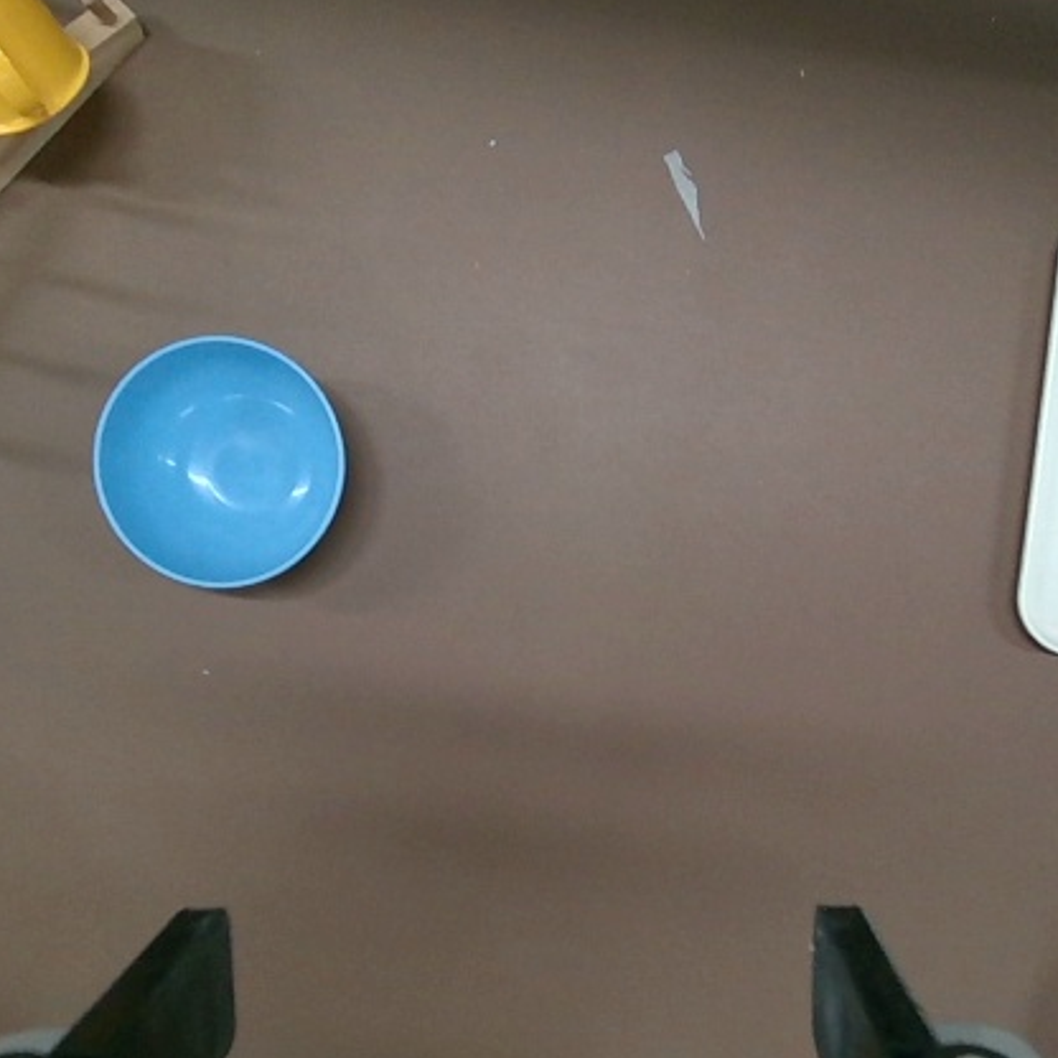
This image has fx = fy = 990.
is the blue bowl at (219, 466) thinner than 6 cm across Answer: no
